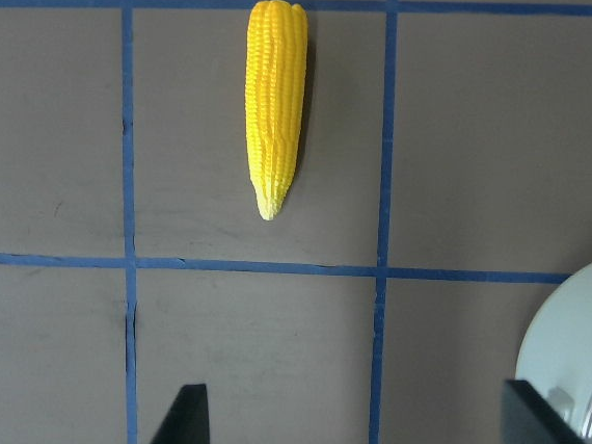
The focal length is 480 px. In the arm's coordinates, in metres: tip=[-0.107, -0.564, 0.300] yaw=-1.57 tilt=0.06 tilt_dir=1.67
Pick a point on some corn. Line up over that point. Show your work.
Corn: at (276, 24)
Spot straight below the gripper: (343, 246)
Error right in the picture: about -0.054 m
Error up in the picture: about 0.193 m
Picture right, in the arm's axes = (cos(yaw), sin(yaw)) = (cos(-1.57), sin(-1.57)) = (0.001, -1.000)
Picture up, in the arm's axes = (-sin(yaw), cos(yaw)) = (1.000, 0.001)
Move = error right * picture right + error up * picture up = -0.054 * (0.001, -1.000) + 0.193 * (1.000, 0.001) = (0.193, 0.054) m
Target = tip + move = (-0.107, -0.564) + (0.193, 0.054) = (0.086, -0.510) m
Length of the move = sqrt(0.193^2 + 0.054^2) = 0.200 m
Lined up before moving (within 0.02 m)? 0.200 >= 0.02, so no
